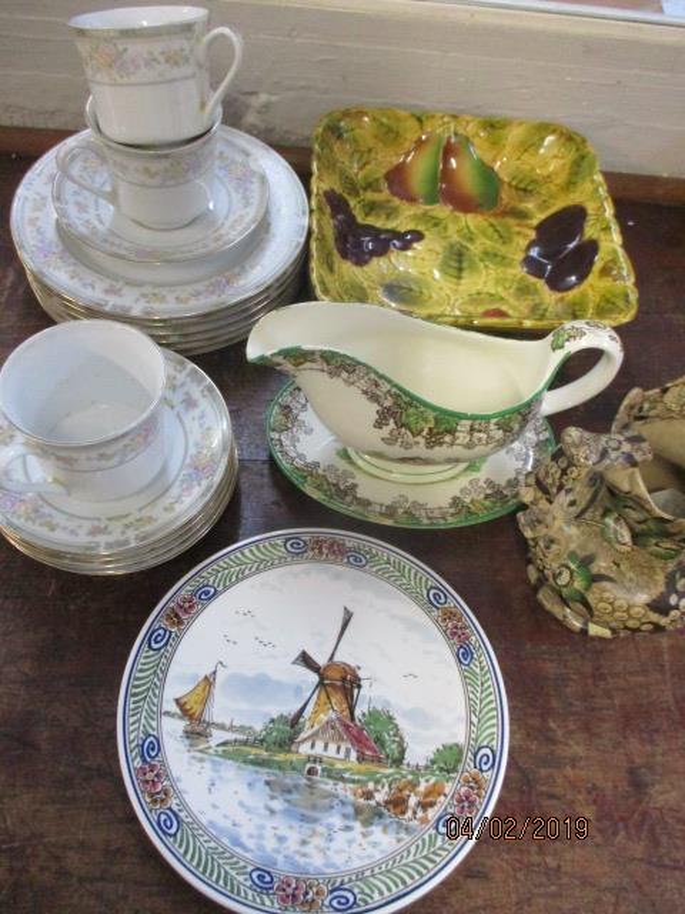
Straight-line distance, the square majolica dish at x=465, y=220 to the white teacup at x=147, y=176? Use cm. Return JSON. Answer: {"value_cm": 23.5}
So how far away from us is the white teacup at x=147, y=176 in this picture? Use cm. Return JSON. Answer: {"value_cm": 67.9}
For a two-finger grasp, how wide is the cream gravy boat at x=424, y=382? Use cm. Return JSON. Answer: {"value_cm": 9.0}
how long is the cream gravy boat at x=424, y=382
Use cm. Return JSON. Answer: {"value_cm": 20.1}
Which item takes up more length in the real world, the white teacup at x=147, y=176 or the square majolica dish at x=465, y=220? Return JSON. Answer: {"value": "square majolica dish"}
